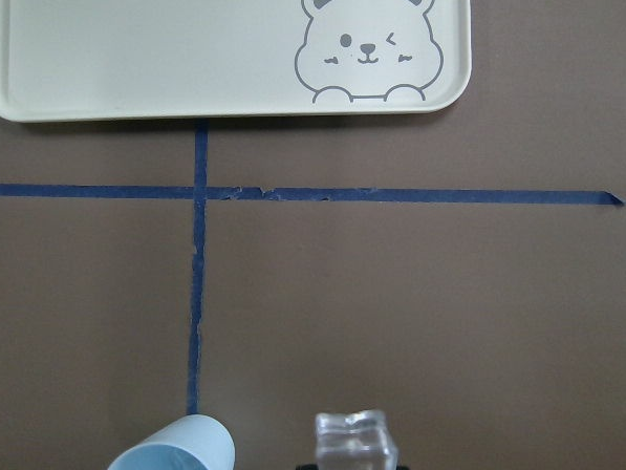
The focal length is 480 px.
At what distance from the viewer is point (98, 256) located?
0.381 m

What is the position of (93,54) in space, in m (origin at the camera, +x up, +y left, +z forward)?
(0.144, 0.175, 0.384)

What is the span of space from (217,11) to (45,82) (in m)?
0.149

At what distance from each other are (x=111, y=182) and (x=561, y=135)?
13.70 inches

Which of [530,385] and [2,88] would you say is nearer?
[530,385]

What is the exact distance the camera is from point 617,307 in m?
0.358

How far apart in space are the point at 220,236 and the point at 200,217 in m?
0.022

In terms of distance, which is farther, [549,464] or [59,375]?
[59,375]

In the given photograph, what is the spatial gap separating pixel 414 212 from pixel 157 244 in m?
0.201

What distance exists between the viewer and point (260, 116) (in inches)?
14.83

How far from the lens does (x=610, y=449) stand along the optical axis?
1.166 feet

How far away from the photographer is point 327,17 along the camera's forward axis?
37.4 cm

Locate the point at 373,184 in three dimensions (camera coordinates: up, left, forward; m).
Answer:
(0.039, -0.046, 0.370)

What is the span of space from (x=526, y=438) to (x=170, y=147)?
0.349m

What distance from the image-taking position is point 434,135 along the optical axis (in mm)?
369

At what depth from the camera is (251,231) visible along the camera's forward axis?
375mm

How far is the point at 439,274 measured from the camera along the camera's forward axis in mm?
366

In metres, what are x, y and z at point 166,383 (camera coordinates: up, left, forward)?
(-0.115, 0.114, 0.376)

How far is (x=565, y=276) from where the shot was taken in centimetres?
36.1

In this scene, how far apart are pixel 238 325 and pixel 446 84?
0.798 ft
